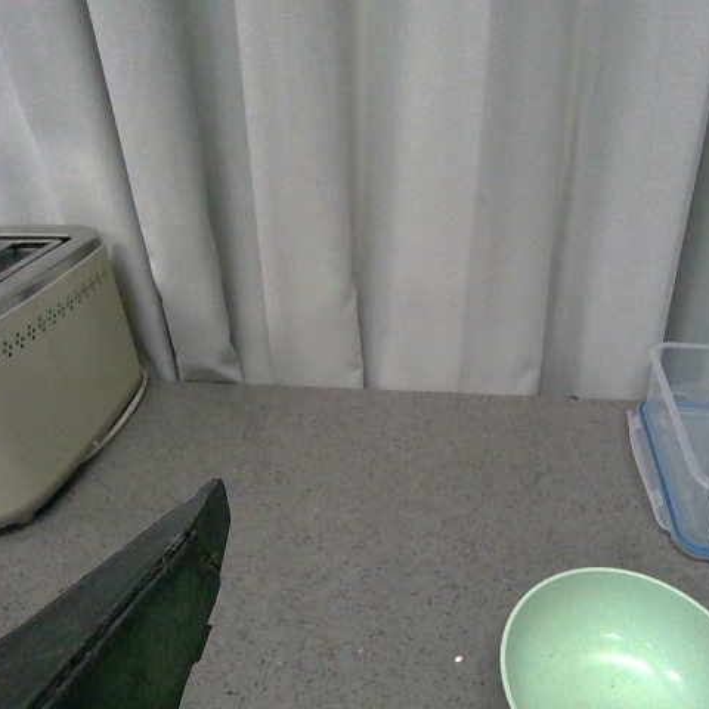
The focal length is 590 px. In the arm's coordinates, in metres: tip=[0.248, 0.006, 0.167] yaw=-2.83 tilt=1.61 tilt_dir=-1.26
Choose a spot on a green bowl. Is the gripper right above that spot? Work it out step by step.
Green bowl: at (596, 638)
Spot straight below the gripper: below the picture
Gap right in the picture ≈ 0.101 m
Gap up in the picture ≈ 0.167 m
Picture right, in the arm's axes = (cos(yaw), sin(yaw)) = (cos(-2.83), sin(-2.83)) = (-0.952, -0.307)
Picture up, in the arm's axes = (-sin(yaw), cos(yaw)) = (0.307, -0.952)
Move = gap right × picture right + gap up × picture up = 0.101 × (-0.952, -0.307) + 0.167 × (0.307, -0.952) = (-0.045, -0.190) m
Goal = tip + move = (0.248, 0.006) + (-0.045, -0.190) = (0.203, -0.184) m
Length of the move = √((-0.045)² + (-0.190)²) = 0.195 m
Lined up (within 0.02 m)? 0.195 ≥ 0.02, so no
